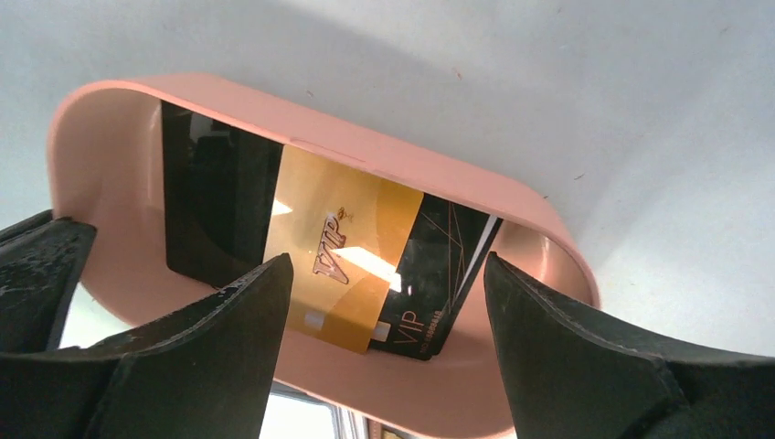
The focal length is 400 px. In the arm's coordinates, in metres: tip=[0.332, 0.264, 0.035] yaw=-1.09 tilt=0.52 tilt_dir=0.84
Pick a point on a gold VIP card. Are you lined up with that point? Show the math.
Gold VIP card: at (343, 210)
Where the gripper would land: (388, 259)
Error right in the picture ≈ -0.018 m
Error up in the picture ≈ 0.020 m
Picture right, in the arm's axes = (cos(yaw), sin(yaw)) = (cos(-1.09), sin(-1.09)) = (0.462, -0.887)
Picture up, in the arm's axes = (-sin(yaw), cos(yaw)) = (0.887, 0.462)
Move = error right × picture right + error up × picture up = -0.018 × (0.462, -0.887) + 0.020 × (0.887, 0.462) = (0.009, 0.025) m
Goal = tip + move = (0.332, 0.264) + (0.009, 0.025) = (0.341, 0.289) m
Length of the move = √(0.009² + 0.025²) = 0.027 m
Lined up (within 0.02 m)? 0.027 ≥ 0.02, so no
